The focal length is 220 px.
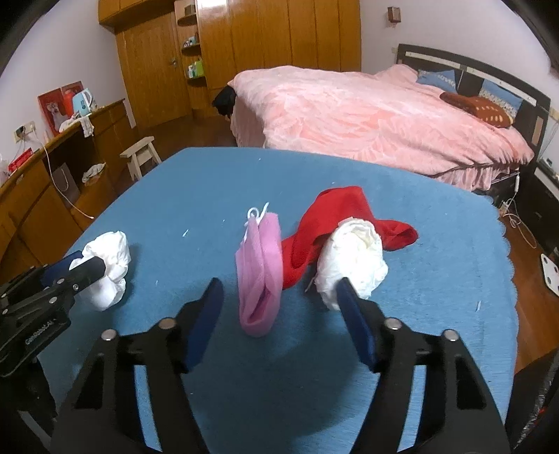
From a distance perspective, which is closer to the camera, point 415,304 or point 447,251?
point 415,304

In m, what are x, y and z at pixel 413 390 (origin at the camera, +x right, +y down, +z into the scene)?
(0.092, 0.111, 0.093)

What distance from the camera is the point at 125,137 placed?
1.458 metres

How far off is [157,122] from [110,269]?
3572 mm

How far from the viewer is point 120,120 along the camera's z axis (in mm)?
1347

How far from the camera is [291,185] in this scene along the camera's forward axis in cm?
26.3

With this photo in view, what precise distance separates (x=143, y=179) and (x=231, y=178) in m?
0.188

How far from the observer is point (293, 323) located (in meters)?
0.144

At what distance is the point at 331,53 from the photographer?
223.7 centimetres

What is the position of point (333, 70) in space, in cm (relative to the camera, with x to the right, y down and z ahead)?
(77.2, -233.6, 243.7)

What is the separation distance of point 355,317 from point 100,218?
37.6 centimetres

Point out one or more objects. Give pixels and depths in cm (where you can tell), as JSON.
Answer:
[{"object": "red cloth", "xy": [335, 223], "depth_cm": 14.3}, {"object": "pink mesh pouch", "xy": [260, 275]}, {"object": "pink quilt", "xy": [367, 111], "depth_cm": 44.5}]

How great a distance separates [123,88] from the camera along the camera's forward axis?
2.086 m

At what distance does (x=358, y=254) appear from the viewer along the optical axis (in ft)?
0.414

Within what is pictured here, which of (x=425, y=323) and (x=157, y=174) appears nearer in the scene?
(x=425, y=323)

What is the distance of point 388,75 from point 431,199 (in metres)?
2.216

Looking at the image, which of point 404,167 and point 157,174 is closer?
point 157,174

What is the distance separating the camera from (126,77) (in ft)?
6.482
